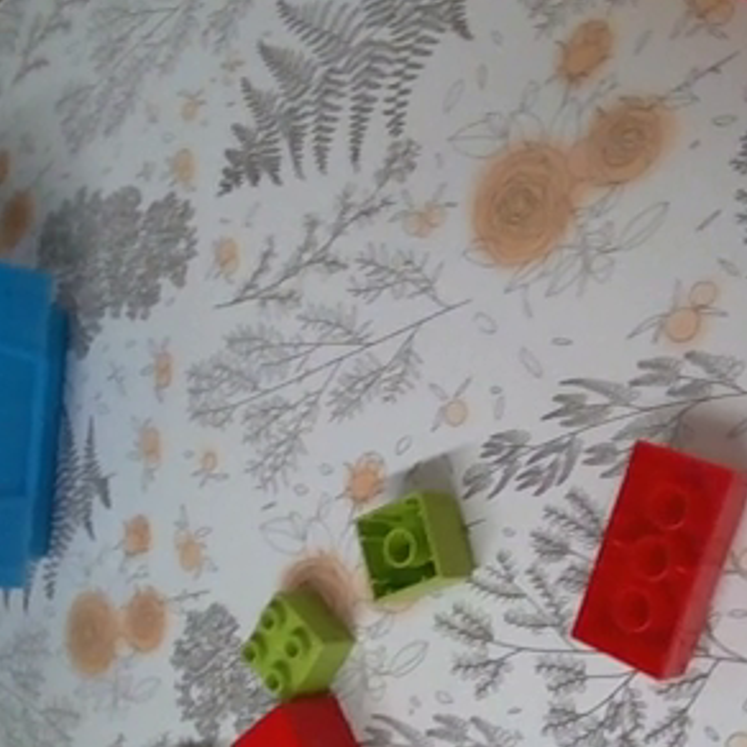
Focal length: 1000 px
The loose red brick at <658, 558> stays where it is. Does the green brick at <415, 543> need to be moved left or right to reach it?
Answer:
right
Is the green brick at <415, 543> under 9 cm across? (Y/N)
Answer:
Y
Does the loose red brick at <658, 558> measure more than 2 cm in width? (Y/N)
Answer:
Y
